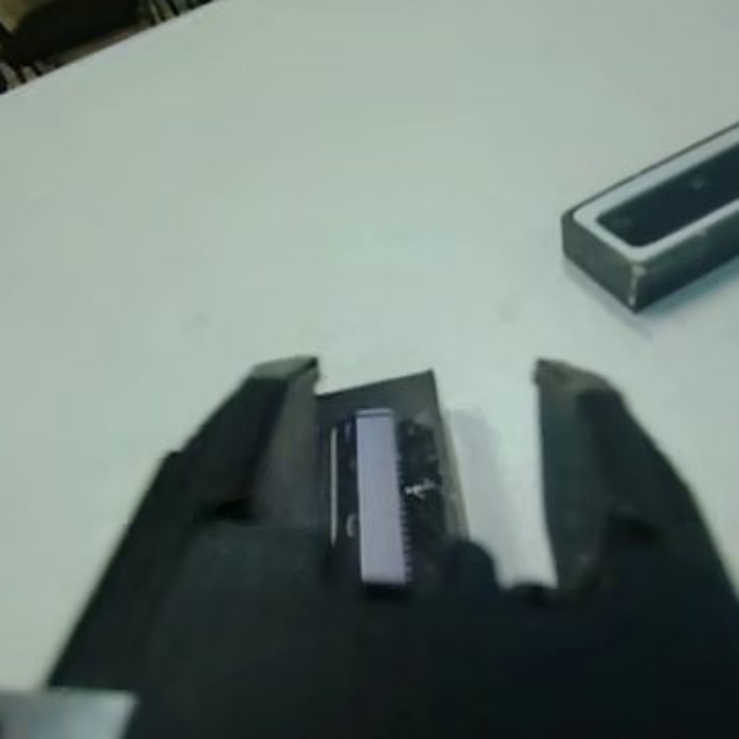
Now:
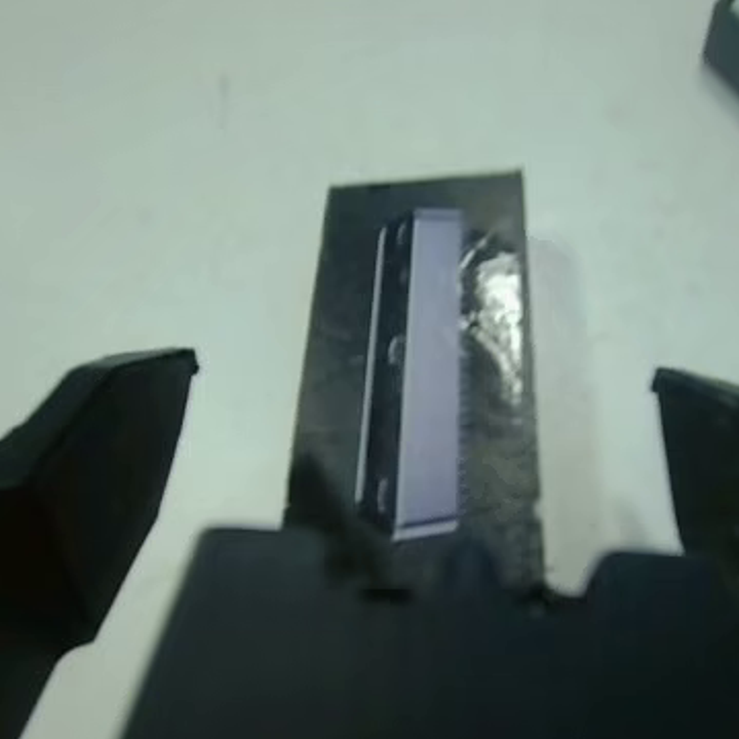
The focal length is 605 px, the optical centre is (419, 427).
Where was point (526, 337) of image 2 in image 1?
[451, 496]
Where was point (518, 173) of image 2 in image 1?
[430, 372]
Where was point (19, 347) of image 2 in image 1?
[45, 560]
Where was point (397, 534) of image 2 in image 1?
hidden
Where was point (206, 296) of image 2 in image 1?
hidden
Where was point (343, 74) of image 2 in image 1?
[293, 300]
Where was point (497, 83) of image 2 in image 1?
[412, 292]
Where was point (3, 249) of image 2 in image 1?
[27, 478]
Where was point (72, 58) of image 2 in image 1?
[76, 312]
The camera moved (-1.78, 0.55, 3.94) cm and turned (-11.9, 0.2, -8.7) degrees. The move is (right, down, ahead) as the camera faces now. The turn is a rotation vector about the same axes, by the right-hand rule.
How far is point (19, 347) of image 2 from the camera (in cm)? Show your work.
Match in image 1: (45, 560)
Lens distortion: small
Without the rotation = (45, 560) rotated by (11.9, -0.2, 8.7) degrees = (41, 376)
Shift in y = 376 − 347 = 29 px
Pixels from centre = 376 − 427 = -51 px
Depth = (focal length × move down − pixels from centre × move ahead) ÷ shift = (605 × 0.55 − (-51) × 3.94) ÷ 29 = (332.75 − (-200.94)) ÷ 29 = 533.69 ÷ 29 = 18.4 cm
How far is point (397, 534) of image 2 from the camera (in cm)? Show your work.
Match in image 1: hidden, so can't triangulate
Depth ≈ 11.4 cm
